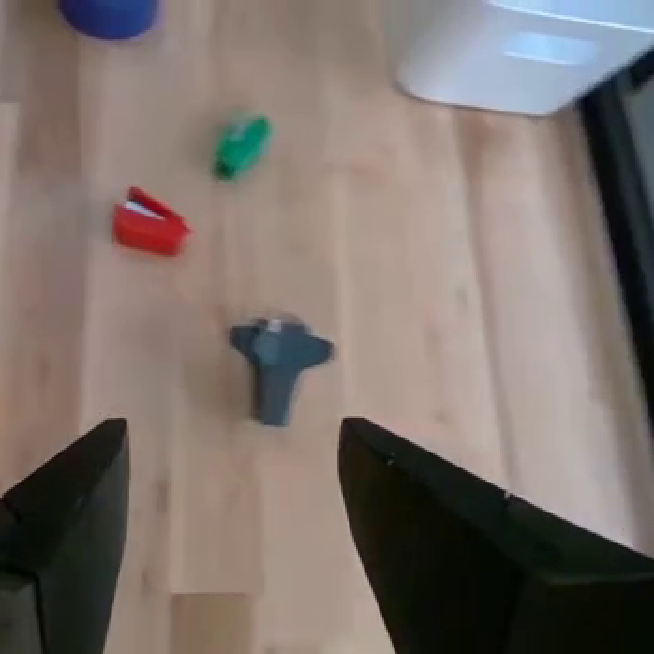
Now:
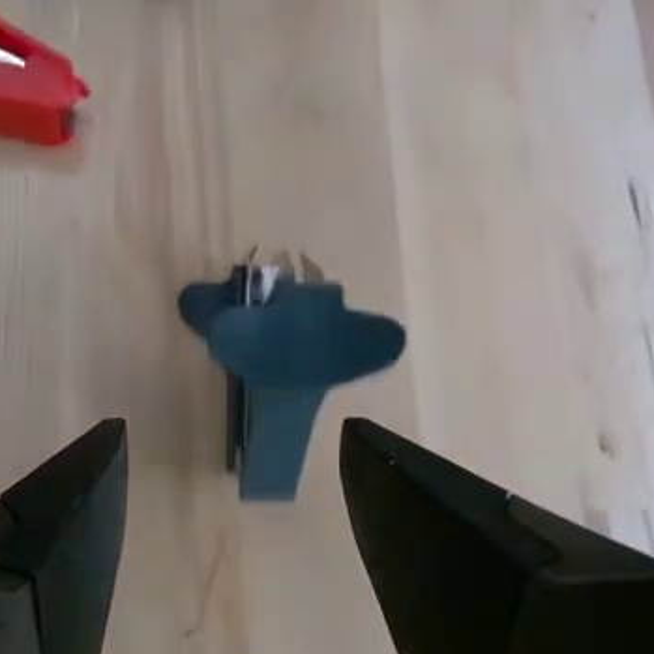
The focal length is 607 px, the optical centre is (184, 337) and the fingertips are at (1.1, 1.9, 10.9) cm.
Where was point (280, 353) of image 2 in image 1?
[283, 351]
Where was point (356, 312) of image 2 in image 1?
[315, 337]
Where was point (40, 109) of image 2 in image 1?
[168, 240]
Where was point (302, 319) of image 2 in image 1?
[289, 340]
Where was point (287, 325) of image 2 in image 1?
[287, 339]
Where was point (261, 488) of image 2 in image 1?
[271, 419]
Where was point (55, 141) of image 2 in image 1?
[173, 255]
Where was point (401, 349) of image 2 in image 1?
[336, 354]
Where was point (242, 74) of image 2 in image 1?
[263, 223]
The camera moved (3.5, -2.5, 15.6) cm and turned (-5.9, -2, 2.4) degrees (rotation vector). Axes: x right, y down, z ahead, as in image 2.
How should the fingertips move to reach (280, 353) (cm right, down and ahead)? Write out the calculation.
In image 1: (283, 351)
Lens distortion: small
Corrected for the turn = (283, 351) rotated by (5.9, 2, -2.4) degrees = (304, 284)
Parallax in y = 284 - 353 = -69 px
Pixels from centre = 284 - 337 = -53 px
Depth = (focal length * move down - pixels from centre * move ahead) / parallax = (607 * (-2.5) - (-53) * 15.6) / (-69) = (-1517.5 - (-826.8)) / (-69) = -690.7 / (-69) = 10.0 cm
Right of the camera = (x - centre x) * depth / focal length = (280 - 184) * 10.0 / 607 = 1.6 cm
Down from the camera = (y - centre y) * depth / focal length = (353 - 337) * 10.0 / 607 = 0.3 cm
From the fingertips = (right, down, depth) - fingertips = (1.6, 0.3, 10.0) - (1.1, 1.9, 10.9) = (0.5, -1.6, -0.9) cm
Would the fingertips close on that exact spot? no
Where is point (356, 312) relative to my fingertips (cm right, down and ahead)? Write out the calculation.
In image 1: (315, 337)
Lens distortion: small
Corrected for the turn = (315, 337) rotated by (5.9, 2, -2.4) degrees = (337, 268)
Parallax in y = 268 - 312 = -44 px
Pixels from centre = 268 - 337 = -69 px
Depth = (focal length * move down - pixels from centre * move ahead) / parallax = (607 * (-2.5) - (-69) * 15.6) / (-44) = (-1517.5 - (-1076.4)) / (-44) = -441.1 / (-44) = 10.0 cm
Right of the camera = (x - centre x) * depth / focal length = (356 - 184) * 10.0 / 607 = 2.8 cm
Down from the camera = (y - centre y) * depth / focal length = (312 - 337) * 10.0 / 607 = -0.4 cm
From the fingertips = (right, down, depth) - fingertips = (2.8, -0.4, 10.0) - (1.1, 1.9, 10.9) = (1.7, -2.3, -0.9) cm
Would the fingertips close on that exact spot? no
